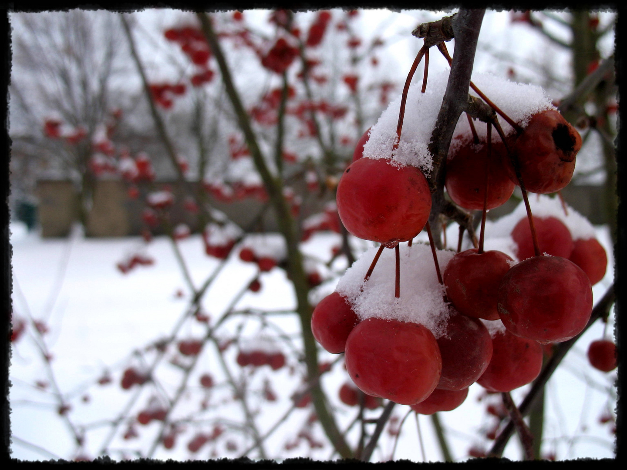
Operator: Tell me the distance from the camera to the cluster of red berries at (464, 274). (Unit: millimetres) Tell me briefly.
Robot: Maybe 69 mm.
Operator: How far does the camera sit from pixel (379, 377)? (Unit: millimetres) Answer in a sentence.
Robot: I'd say 64 mm.
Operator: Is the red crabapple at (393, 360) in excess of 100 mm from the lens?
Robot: No.
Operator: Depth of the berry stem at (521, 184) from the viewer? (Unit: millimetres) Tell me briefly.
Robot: 66 mm.
